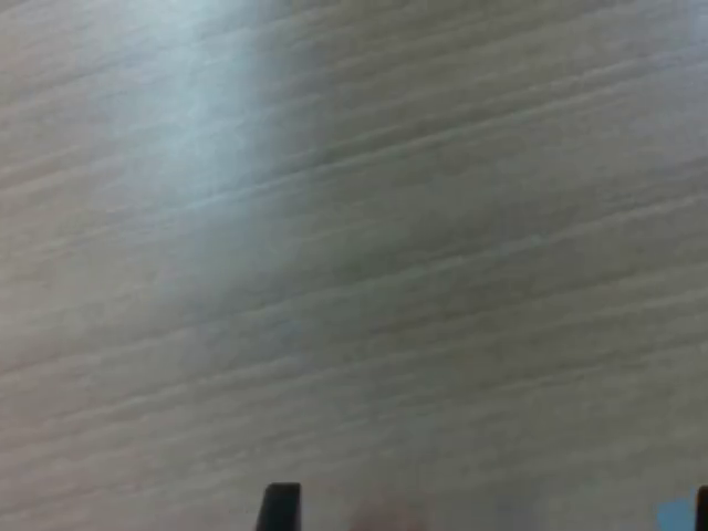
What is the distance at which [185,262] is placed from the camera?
0.699 feet

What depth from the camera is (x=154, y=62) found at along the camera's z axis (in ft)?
0.682

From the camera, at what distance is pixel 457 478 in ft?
0.690

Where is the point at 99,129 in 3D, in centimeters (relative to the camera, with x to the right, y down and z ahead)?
(-7.9, -4.3, 21.2)

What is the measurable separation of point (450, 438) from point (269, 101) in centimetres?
11.7

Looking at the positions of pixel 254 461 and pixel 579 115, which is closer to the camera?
pixel 579 115

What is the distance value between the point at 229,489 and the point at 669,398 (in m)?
0.138

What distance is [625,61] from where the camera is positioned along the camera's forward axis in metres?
0.193

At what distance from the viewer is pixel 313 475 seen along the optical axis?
8.47 inches

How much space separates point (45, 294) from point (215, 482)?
0.081m

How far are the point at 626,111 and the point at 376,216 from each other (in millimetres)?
77

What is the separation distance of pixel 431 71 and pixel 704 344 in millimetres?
112

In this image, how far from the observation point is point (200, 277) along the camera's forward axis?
213 millimetres

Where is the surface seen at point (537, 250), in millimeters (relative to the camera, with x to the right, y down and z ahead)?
(55, -5, 201)

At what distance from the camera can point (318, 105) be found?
8.02 inches

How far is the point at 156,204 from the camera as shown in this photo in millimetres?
212

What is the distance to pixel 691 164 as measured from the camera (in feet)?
0.637

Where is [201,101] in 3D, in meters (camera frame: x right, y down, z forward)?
(-0.046, -0.051, 0.207)

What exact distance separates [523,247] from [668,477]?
81 mm
